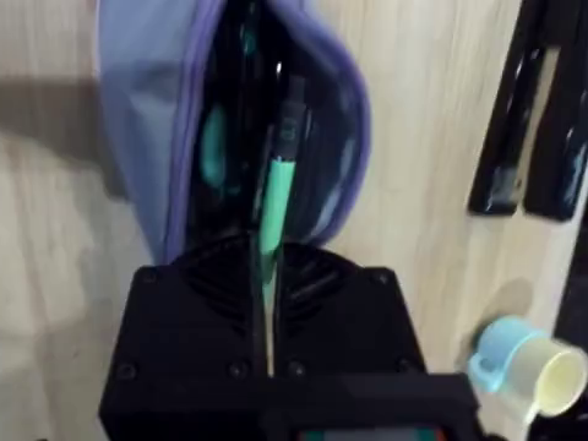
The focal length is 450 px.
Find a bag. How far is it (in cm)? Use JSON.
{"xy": [177, 92], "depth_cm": 16.8}
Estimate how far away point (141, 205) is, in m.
0.196
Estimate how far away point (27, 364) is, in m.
0.260
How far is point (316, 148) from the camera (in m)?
0.191
